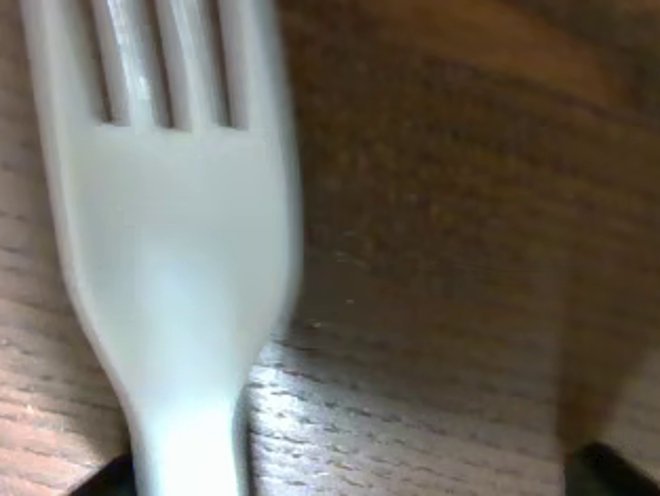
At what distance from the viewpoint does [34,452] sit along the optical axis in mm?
101

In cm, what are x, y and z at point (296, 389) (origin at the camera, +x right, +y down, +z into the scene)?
(-0.4, 1.9, 9.5)

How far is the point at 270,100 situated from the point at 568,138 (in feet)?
0.112

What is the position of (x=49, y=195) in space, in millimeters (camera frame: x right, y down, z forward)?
(-33, -6, 83)

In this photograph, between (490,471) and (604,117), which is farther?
(490,471)

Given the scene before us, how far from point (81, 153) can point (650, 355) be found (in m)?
0.076

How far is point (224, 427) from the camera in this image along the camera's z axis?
9.2 centimetres

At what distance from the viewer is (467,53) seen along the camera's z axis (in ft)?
0.242

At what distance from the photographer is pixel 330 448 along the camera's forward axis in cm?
9.9

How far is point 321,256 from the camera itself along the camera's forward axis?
0.085 m

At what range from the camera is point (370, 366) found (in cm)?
9.3

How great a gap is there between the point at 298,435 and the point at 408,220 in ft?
0.120

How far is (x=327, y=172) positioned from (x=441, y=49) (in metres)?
0.019

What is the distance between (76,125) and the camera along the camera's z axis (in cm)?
7.5

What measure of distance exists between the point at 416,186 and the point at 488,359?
0.027 m

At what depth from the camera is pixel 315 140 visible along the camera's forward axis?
0.259ft

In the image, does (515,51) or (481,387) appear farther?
(481,387)

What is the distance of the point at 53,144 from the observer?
77mm

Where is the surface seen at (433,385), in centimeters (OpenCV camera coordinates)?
(1.4, 1.9, 9.4)
